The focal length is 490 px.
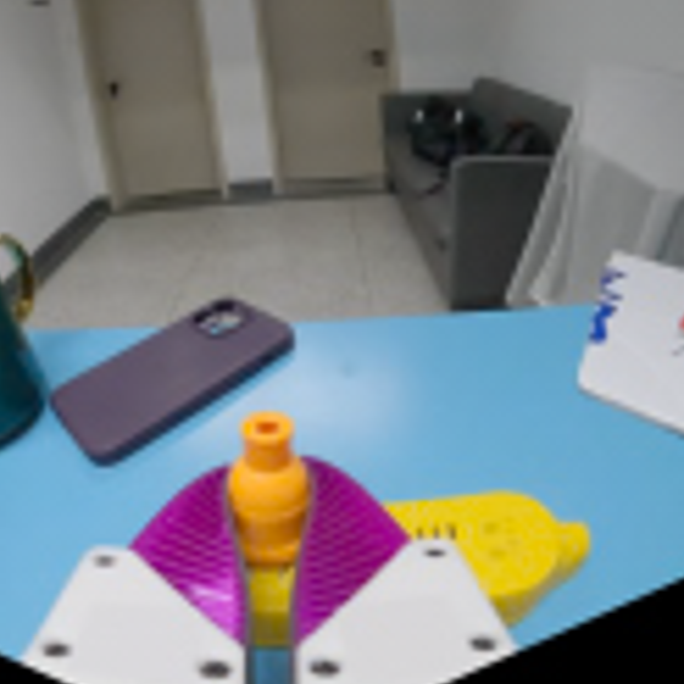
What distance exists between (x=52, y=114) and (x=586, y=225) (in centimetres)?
320.3

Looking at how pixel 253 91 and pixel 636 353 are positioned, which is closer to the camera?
pixel 636 353

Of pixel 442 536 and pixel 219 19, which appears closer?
pixel 442 536

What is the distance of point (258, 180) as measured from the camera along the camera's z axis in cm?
325.8

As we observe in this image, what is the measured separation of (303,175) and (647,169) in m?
2.970

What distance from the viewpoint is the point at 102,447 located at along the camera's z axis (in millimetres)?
245

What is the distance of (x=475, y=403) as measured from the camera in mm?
292

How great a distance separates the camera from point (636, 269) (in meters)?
0.405

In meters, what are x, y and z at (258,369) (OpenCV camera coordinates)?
(-0.055, 0.019, 0.320)

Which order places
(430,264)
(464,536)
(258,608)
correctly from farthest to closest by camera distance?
1. (430,264)
2. (464,536)
3. (258,608)

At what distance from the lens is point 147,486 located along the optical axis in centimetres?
23.9

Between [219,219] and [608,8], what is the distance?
8.329ft

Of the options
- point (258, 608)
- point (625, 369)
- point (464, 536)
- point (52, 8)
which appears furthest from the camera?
point (52, 8)

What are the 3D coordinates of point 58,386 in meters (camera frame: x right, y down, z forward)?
(-0.185, 0.035, 0.284)

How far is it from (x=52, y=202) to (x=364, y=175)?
7.181ft

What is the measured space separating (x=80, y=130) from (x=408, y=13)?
2.491 meters

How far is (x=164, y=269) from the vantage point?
94.21 inches

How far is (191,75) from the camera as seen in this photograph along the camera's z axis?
9.612 feet

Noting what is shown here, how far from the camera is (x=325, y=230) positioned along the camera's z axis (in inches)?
106.37

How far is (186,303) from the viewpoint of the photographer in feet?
6.900

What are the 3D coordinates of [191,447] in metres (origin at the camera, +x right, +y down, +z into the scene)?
(-0.083, 0.062, 0.265)

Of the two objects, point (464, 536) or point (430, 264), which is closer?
point (464, 536)

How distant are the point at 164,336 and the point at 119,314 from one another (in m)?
1.917
